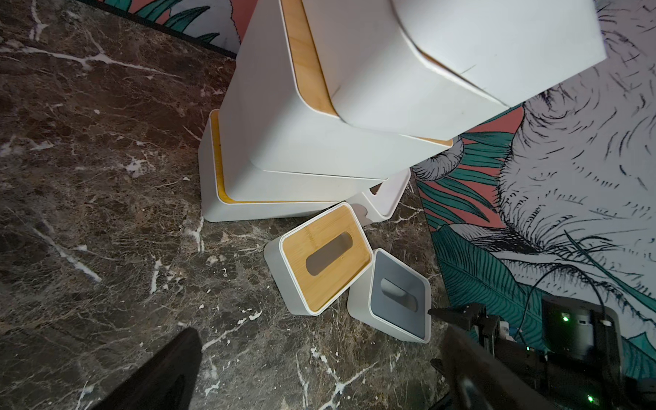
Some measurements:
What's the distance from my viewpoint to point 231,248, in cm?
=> 37.8 centimeters
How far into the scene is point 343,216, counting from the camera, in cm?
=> 46.7 centimeters
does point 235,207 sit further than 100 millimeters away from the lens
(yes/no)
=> Yes
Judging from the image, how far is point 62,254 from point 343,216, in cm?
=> 38.3 centimeters
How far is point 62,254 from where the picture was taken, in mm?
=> 263 millimeters
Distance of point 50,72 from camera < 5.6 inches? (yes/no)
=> No
